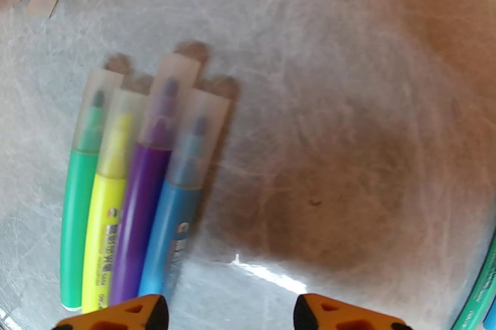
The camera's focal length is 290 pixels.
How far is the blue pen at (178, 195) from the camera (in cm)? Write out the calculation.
Actual size ≈ 1.4 cm
Edges: (161, 190), (198, 201)
Apparent size = sqrt((198 - 161)^2 + (201 - 190)^2) = 39 px
Depth = focal length * actual size / apparent size = 290 * 1.4 / 39 = 10.4 cm
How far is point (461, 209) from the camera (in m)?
0.096
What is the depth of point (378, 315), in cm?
6.7
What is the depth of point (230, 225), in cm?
11.6
